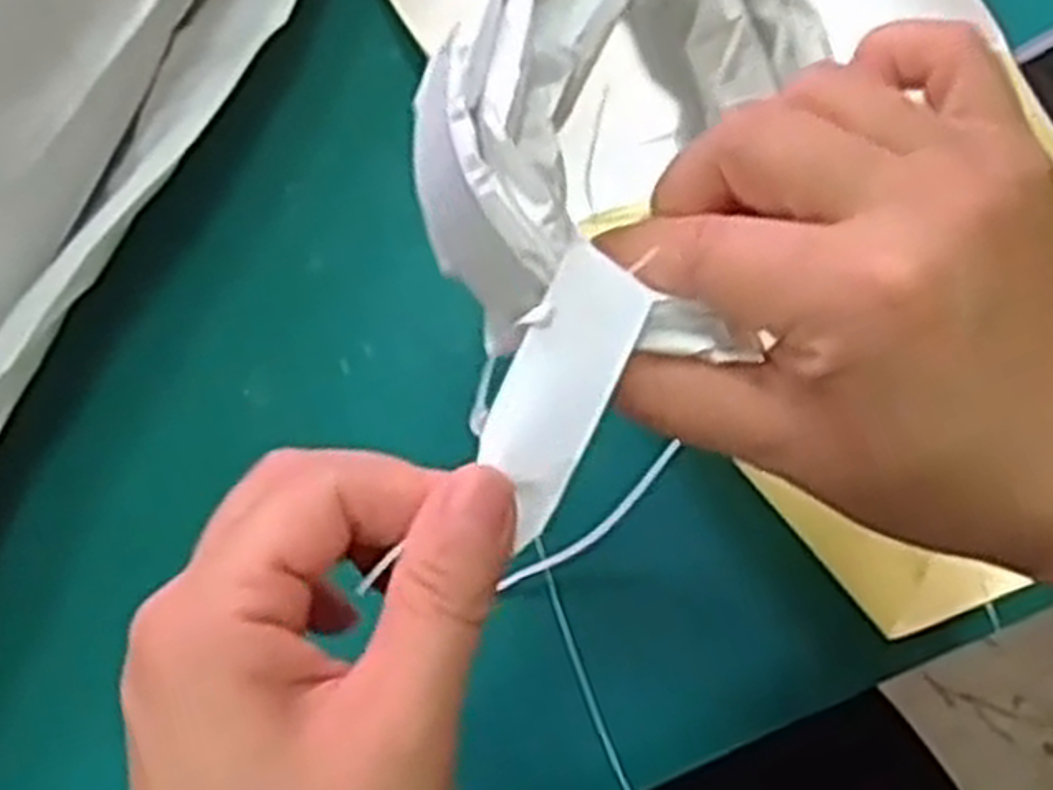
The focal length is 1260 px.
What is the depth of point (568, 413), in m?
0.25
